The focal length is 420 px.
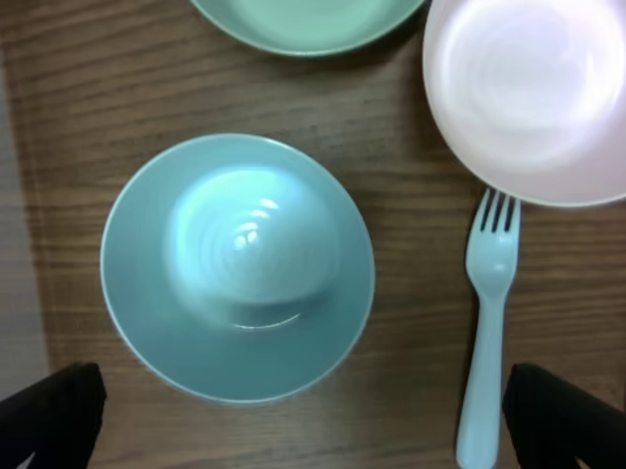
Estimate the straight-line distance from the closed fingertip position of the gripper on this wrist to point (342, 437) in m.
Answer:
0.171

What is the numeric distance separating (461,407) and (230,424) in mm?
131

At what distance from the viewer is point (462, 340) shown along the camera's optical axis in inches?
9.08

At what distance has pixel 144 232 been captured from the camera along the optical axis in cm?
20.2

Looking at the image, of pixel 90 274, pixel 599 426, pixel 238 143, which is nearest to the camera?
pixel 599 426

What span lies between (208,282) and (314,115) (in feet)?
0.346

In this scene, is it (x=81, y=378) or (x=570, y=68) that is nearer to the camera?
(x=81, y=378)

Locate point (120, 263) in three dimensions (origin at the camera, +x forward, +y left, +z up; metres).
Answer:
(0.190, 0.088, -0.013)

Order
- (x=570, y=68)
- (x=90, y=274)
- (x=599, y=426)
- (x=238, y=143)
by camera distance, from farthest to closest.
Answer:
(x=90, y=274) → (x=570, y=68) → (x=238, y=143) → (x=599, y=426)

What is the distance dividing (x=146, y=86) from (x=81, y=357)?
159mm

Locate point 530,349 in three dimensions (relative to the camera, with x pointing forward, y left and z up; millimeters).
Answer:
(230, -116, -62)

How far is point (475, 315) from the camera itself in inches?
8.99

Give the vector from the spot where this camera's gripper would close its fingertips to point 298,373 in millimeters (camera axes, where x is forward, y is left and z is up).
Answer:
(100, 3, -29)

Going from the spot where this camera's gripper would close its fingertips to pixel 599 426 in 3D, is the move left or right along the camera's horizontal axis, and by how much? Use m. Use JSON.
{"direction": "right", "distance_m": 0.049}

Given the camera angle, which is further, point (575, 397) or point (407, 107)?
point (407, 107)

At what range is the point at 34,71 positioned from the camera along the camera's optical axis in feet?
0.704

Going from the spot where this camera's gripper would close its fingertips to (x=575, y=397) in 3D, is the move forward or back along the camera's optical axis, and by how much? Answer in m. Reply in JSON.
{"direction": "back", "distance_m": 0.020}

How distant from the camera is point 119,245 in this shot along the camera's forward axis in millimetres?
188

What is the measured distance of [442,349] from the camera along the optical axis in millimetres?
232

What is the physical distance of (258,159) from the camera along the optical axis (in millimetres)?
203

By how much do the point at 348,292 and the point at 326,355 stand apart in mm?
31

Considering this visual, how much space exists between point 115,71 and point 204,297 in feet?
0.419

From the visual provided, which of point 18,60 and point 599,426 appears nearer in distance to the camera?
point 599,426

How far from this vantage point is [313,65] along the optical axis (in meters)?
0.210

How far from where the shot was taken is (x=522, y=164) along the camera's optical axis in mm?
212

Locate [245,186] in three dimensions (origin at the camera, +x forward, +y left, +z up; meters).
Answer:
(0.219, 0.035, 0.025)
